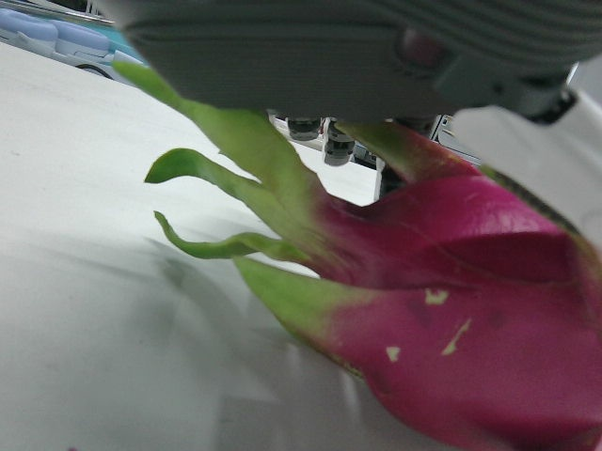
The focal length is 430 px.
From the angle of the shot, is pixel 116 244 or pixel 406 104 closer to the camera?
pixel 406 104

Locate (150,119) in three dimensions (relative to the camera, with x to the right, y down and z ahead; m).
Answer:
(-0.158, -0.108, 0.451)

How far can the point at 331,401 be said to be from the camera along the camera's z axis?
0.557 feet

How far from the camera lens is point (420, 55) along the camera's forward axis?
0.252 feet

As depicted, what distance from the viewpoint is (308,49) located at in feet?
0.26

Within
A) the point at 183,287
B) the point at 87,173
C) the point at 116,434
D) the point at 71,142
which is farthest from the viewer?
the point at 71,142

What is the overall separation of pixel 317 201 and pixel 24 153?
23.3cm

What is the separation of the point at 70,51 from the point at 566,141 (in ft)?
2.47

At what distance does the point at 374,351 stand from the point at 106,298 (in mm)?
114

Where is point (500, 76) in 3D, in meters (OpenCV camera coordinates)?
(0.032, -0.024, 0.071)

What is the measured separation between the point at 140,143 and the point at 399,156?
0.29m

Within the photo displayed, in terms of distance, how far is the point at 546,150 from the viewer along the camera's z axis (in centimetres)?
7.6

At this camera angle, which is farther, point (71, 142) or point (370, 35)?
point (71, 142)

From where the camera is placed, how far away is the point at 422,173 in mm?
130

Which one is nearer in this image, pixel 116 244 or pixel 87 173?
pixel 116 244

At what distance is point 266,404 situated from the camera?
157mm

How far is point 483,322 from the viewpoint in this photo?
0.349ft

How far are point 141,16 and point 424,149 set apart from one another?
0.283 feet

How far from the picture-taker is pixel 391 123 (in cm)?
13.4

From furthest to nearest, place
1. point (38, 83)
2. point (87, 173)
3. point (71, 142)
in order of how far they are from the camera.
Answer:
1. point (38, 83)
2. point (71, 142)
3. point (87, 173)

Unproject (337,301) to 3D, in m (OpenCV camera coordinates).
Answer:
(0.011, 0.024, 0.134)

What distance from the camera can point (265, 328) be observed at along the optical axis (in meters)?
0.20
